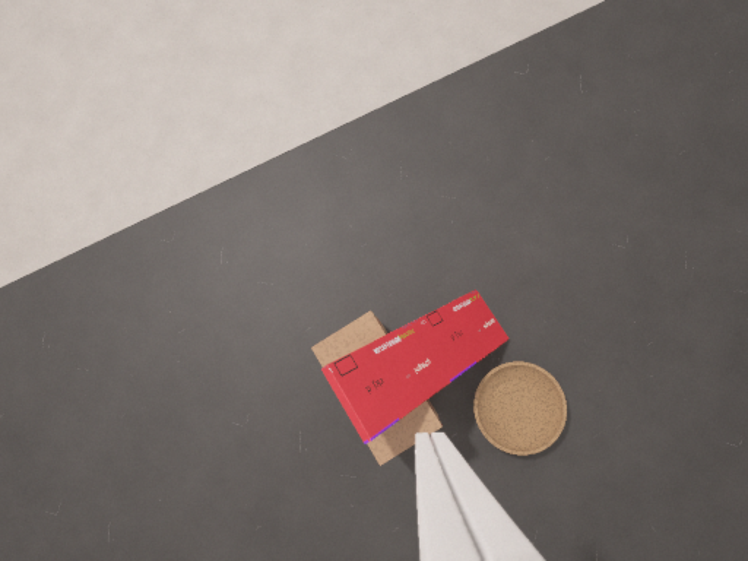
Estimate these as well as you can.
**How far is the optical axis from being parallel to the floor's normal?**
10°

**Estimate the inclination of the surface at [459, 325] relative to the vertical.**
40°

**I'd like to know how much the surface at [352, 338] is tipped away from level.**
0°

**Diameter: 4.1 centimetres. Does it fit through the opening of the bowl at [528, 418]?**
yes

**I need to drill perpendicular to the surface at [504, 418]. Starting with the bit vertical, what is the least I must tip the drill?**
2°

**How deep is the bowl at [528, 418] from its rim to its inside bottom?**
1.7 centimetres

